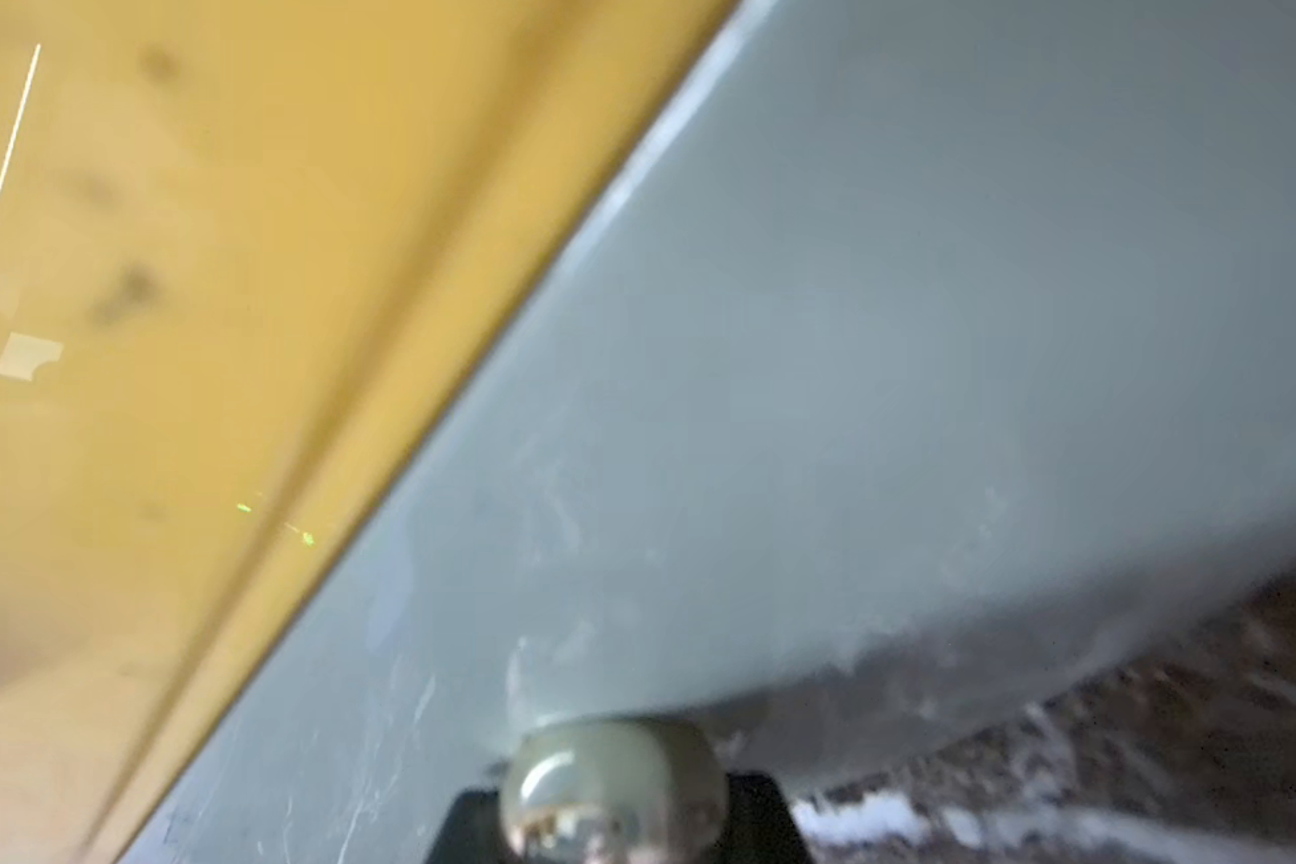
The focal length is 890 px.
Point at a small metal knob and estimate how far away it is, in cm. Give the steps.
Pixel: (616, 787)
Edge pixels: (505, 848), (719, 848)
Span in the image = 719 - 505 = 214 px
Physical span ~ 1.9 cm
Depth = focal length * physical span / span in the image = 890 * 1.9 / 214 = 7.9 cm
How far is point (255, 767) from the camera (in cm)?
10.4
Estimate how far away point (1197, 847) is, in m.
0.10
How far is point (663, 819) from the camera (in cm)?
8.0
